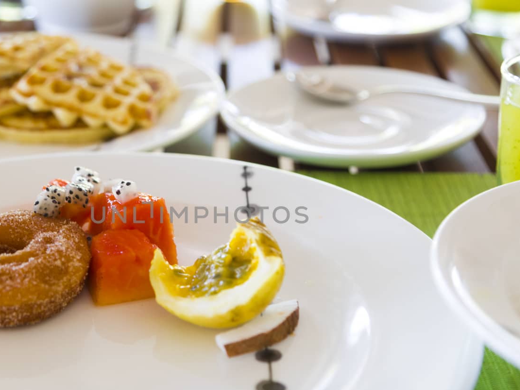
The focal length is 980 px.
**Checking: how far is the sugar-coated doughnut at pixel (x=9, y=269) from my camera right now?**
about 0.433 meters

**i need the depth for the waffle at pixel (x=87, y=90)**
about 0.608 meters

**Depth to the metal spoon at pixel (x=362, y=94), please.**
about 0.633 meters

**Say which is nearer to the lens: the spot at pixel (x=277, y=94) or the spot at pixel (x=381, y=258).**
the spot at pixel (x=381, y=258)

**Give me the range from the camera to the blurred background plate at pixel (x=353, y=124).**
about 0.605 meters

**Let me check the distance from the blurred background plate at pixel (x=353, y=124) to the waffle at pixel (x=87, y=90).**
about 0.166 meters

